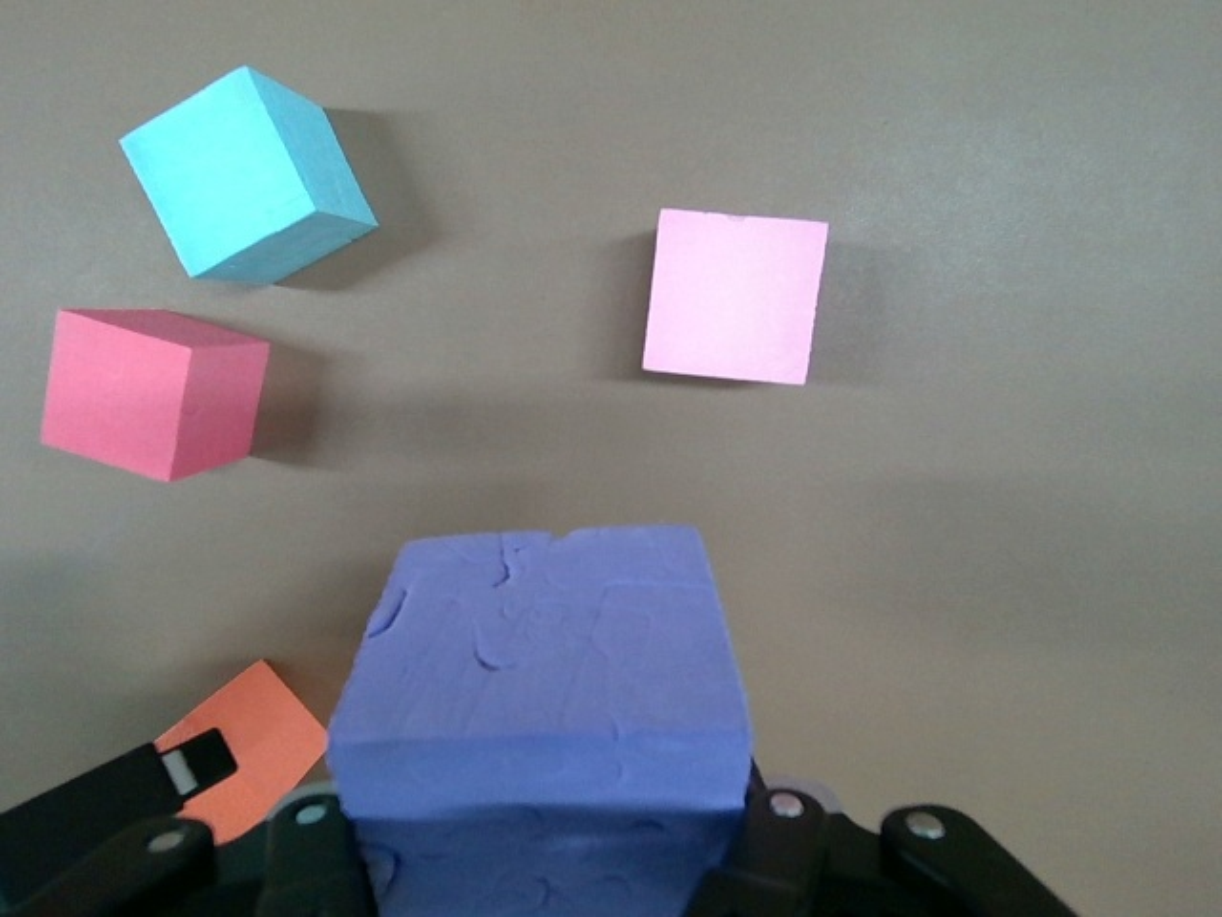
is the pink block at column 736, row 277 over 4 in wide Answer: nope
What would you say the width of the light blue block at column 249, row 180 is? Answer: 3 in
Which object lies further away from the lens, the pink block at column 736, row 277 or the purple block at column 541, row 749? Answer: the pink block
